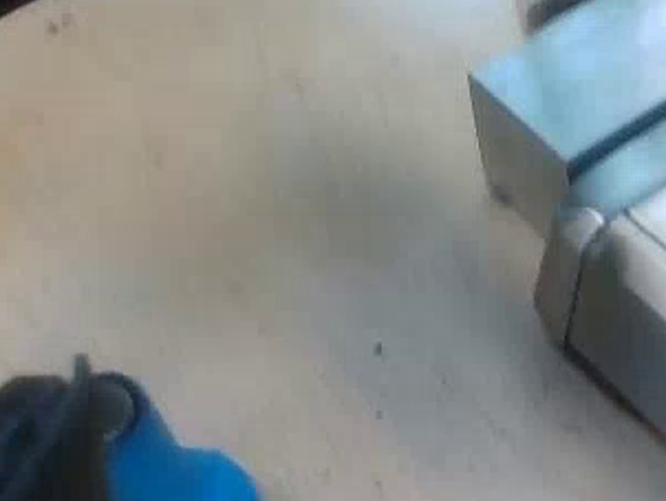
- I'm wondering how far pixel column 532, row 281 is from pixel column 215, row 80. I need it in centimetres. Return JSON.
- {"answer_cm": 15.6}
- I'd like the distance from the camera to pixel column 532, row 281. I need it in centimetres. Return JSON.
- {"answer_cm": 41.0}
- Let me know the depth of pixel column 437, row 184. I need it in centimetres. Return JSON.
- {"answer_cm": 44.5}
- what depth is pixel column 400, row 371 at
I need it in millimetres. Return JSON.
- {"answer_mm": 399}
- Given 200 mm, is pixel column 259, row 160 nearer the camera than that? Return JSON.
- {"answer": false}
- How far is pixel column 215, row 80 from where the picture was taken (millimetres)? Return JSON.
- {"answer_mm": 501}
